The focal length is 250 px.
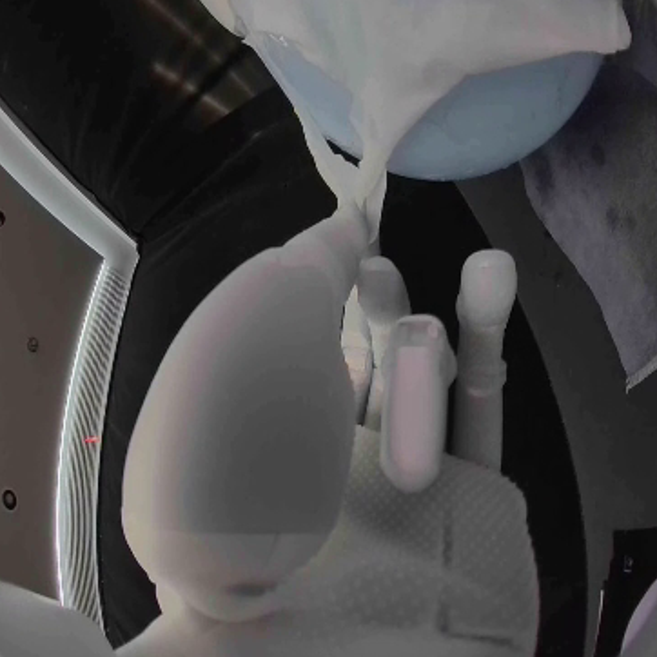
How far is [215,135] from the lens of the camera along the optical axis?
973mm

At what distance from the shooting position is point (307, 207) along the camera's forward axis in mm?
807

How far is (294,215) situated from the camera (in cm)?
82.3

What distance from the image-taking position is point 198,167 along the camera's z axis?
107.1 cm

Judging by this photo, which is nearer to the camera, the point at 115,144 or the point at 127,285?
the point at 115,144

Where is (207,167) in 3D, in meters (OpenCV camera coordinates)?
(-0.631, -0.673, 1.082)

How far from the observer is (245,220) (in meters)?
0.921

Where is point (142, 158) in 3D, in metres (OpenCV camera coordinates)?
(-0.986, -0.713, 0.945)

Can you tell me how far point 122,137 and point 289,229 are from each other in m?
1.048

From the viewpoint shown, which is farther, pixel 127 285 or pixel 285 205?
pixel 127 285

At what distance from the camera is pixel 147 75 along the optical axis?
2.207 feet

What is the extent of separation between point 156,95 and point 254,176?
60.7 centimetres

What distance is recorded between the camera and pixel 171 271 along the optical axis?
3.459 feet

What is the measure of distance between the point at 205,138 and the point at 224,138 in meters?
0.095

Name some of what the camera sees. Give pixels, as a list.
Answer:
- balloon (500, 115)
- towel (645, 233)

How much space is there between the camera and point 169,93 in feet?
2.522

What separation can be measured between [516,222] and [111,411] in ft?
5.205
